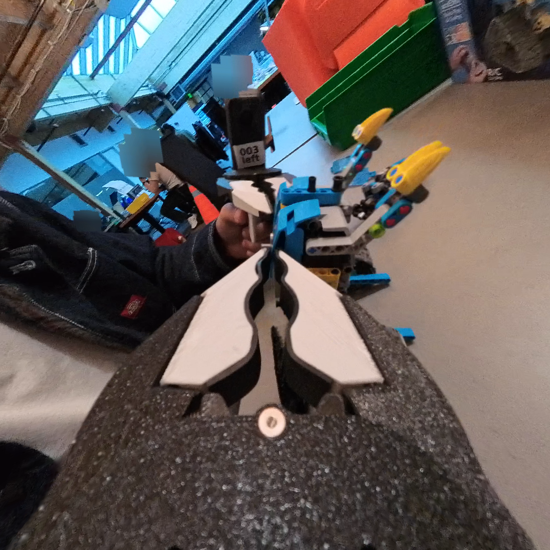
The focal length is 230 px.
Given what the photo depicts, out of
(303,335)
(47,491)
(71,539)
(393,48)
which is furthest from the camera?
(393,48)

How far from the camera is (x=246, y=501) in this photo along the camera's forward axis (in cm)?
4.1

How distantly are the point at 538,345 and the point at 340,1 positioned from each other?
74.6 centimetres

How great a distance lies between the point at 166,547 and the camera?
0.036 m

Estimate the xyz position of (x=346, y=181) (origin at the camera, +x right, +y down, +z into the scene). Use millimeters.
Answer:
(46, -60, 148)

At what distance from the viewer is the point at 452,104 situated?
38.7cm

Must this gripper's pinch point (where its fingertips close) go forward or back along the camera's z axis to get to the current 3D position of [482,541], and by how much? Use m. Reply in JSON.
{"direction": "back", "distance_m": 0.115}

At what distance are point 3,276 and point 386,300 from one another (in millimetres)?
448

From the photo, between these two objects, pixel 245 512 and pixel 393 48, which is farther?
pixel 393 48

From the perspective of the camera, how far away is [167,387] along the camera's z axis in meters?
0.063

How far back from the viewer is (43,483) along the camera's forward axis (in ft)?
0.730

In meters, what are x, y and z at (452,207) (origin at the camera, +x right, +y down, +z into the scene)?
(0.202, -0.076, 0.262)

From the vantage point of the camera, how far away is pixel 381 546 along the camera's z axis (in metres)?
0.036

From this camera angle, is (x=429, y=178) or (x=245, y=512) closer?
(x=245, y=512)

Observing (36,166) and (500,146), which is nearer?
(500,146)

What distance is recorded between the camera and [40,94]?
395.8 cm

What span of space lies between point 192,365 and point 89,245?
439 millimetres

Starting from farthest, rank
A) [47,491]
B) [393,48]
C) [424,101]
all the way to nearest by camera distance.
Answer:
[393,48] → [424,101] → [47,491]

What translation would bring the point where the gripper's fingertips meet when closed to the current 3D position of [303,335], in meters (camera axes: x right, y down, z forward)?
(0.010, 0.036, -0.075)

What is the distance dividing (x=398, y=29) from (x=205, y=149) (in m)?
4.256

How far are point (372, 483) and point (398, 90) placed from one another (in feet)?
2.014

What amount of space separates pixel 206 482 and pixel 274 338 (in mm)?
251

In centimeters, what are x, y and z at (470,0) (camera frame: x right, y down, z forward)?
(26.3, -37.0, 31.1)

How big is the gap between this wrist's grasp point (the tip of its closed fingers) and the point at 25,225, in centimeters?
37.5

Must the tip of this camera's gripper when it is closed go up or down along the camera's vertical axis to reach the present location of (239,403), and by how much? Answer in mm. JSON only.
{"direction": "down", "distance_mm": 161}

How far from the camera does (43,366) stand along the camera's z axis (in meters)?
0.273

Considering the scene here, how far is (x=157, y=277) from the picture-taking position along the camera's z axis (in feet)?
1.515
